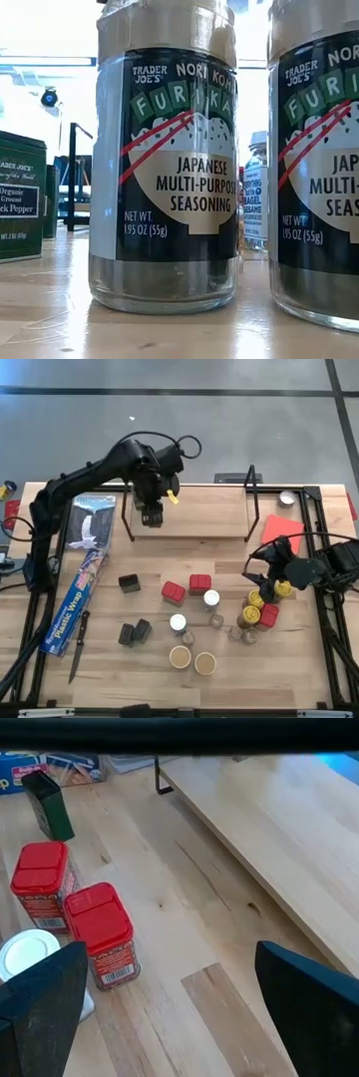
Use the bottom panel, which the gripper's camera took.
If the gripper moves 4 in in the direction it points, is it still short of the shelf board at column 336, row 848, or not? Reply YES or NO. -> YES
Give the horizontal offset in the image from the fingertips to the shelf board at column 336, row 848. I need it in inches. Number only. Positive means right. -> 7.8
